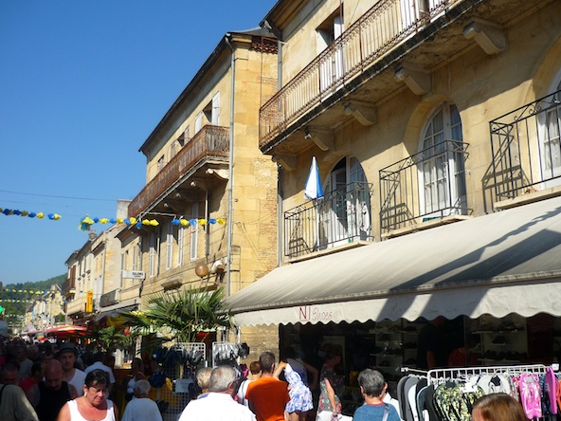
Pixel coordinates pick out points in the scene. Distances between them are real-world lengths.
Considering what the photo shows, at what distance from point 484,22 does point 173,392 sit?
310 inches

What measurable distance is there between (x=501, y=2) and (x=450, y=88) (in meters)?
1.79

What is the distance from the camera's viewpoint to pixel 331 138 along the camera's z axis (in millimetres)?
12630

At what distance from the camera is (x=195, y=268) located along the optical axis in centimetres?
1814

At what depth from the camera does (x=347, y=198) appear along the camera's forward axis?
1222cm

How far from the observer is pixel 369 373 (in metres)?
4.87

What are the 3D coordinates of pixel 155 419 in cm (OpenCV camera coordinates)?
(-130, 218, 612)

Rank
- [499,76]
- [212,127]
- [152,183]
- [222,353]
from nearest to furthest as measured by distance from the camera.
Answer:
1. [499,76]
2. [222,353]
3. [212,127]
4. [152,183]

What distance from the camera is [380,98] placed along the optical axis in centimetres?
1102

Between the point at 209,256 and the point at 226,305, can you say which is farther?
the point at 209,256

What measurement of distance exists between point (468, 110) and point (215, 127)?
988cm

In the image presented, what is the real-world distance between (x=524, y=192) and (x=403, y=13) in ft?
13.2

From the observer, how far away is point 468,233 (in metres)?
7.49

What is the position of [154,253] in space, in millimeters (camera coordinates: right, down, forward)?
(-5567, 1911, 25987)

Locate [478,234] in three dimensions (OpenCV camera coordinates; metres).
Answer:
(2.44, 0.30, 7.23)

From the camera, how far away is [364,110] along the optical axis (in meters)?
11.2

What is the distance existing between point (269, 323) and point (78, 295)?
52176 mm

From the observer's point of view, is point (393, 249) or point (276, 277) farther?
point (276, 277)

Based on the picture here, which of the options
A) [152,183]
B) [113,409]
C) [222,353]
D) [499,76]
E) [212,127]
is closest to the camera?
[113,409]

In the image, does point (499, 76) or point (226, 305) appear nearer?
point (499, 76)

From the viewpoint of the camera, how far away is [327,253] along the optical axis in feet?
39.3

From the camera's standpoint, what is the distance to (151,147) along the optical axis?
27510 mm

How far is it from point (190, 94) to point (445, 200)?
1407 cm
